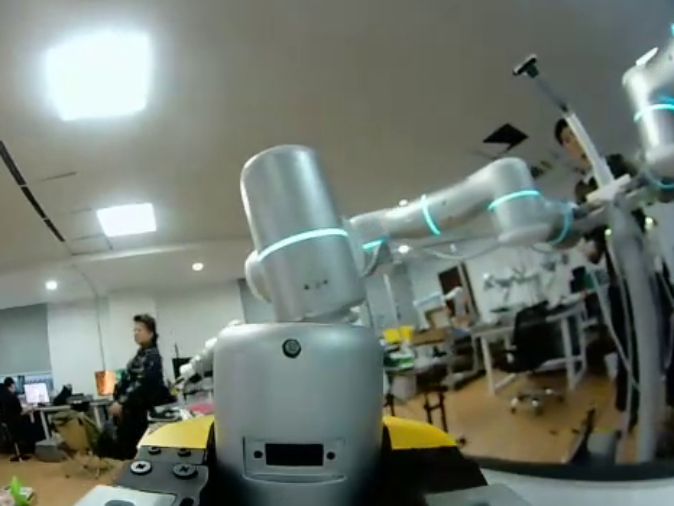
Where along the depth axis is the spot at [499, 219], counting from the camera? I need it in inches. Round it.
Its depth is about 23 in.
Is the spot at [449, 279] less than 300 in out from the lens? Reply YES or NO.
YES
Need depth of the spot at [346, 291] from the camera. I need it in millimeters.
Around 288 mm.
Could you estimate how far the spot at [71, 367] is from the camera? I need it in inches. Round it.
Looks like 122 in.
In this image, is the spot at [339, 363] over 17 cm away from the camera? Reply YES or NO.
NO
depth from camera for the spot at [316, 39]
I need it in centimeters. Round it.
Its depth is about 151 cm.
